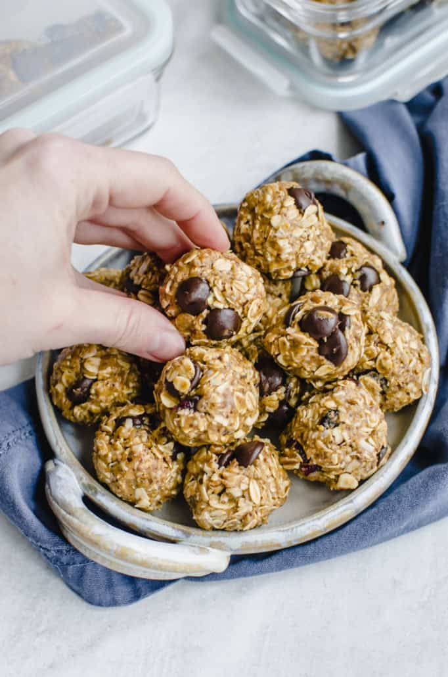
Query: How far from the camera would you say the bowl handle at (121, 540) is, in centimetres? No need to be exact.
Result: 40 centimetres
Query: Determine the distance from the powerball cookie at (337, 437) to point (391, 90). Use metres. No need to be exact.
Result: 0.22 metres
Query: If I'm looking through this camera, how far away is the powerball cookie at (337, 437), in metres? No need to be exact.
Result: 0.41 metres
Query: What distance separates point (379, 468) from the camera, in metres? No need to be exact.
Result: 0.43 metres
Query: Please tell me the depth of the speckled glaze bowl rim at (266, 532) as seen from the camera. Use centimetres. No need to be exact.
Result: 42 centimetres
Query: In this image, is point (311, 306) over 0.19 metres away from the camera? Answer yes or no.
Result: yes
